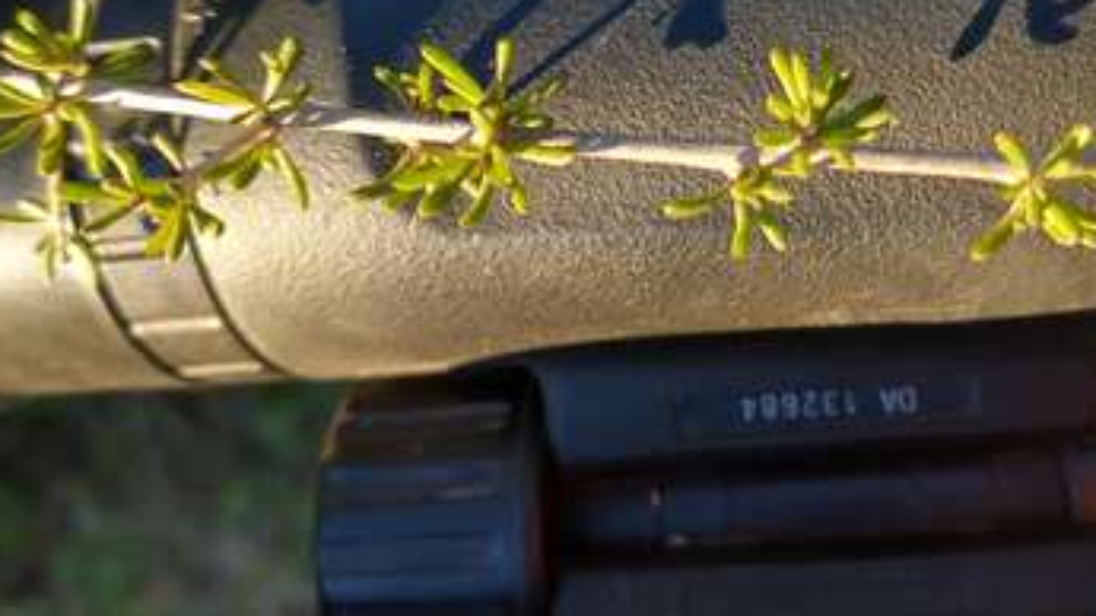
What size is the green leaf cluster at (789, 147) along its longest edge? ~17 mm.
